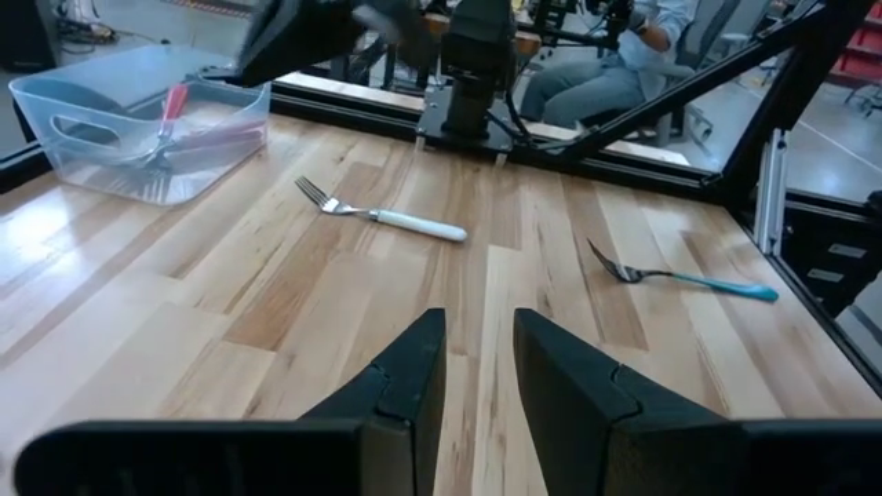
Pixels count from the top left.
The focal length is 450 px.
A person stands across from the camera looking straight at it. To that person, is the teal handle near (x=758, y=291) on the left or right side of the fork near (x=438, y=229)?
[A] left [B] right
A
After the fork near (x=438, y=229) and the teal handle near (x=758, y=291) trade places, the teal handle near (x=758, y=291) ends up on which side of where it started in the image, left or right?
[A] right [B] left
B
